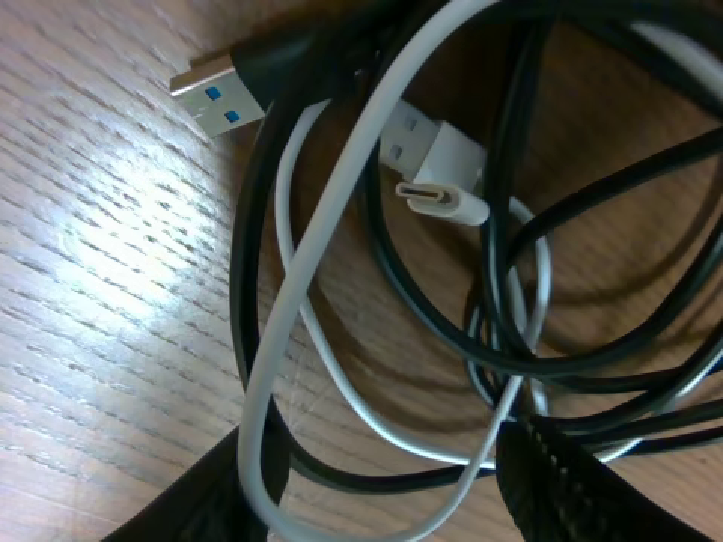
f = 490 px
> Roughly how far is the spot at (189,133) from the spot at (148,484) in the actual scene?
9.6cm
> Roughly how far is the spot at (85,426) from the spot at (410,321) in the actual scene?
8.5cm
> Roughly how far is the spot at (110,393) from the spot at (211,39) in the actual scene?
8.5cm
> Give me the depth of the spot at (148,484).
13.5cm
> Estimate depth: the spot at (51,414).
12.1cm
